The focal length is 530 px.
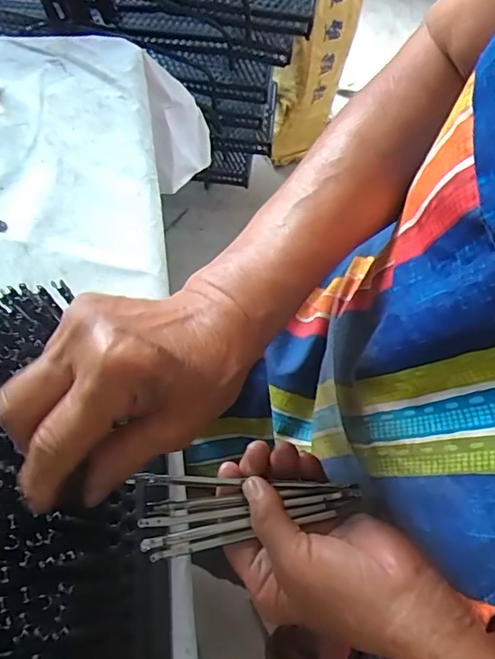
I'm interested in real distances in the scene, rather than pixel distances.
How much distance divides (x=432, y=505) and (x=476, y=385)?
6.1 centimetres

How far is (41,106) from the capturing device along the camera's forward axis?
1.945 ft

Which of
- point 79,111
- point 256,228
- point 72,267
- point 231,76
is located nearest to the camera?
point 256,228

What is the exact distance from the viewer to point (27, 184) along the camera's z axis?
53.6 cm

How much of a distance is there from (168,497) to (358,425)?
0.384 ft

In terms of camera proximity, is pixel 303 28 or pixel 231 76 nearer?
pixel 303 28

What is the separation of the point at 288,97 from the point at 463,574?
1.098 metres

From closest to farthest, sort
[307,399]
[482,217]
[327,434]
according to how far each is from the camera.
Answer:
[482,217] < [327,434] < [307,399]

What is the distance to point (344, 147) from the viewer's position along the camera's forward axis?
0.296 m

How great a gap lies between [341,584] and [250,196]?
42.93 inches

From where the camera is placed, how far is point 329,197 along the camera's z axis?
0.285m

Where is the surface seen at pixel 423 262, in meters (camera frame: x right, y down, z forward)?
(0.074, -0.028, 0.231)

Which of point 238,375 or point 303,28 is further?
point 303,28

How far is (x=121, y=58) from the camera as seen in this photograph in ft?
2.055

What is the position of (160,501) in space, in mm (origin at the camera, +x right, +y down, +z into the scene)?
(-51, 101, 308)

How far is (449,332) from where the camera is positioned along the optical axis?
0.211 metres

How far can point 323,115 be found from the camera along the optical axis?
4.030ft

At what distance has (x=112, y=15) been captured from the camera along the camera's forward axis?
849 mm

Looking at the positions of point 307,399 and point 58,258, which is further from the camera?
point 58,258

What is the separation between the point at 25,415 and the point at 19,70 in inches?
21.83

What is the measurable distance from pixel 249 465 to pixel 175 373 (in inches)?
4.56

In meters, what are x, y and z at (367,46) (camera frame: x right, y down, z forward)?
(0.339, -0.803, 1.555)

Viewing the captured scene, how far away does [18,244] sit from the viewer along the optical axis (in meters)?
0.506
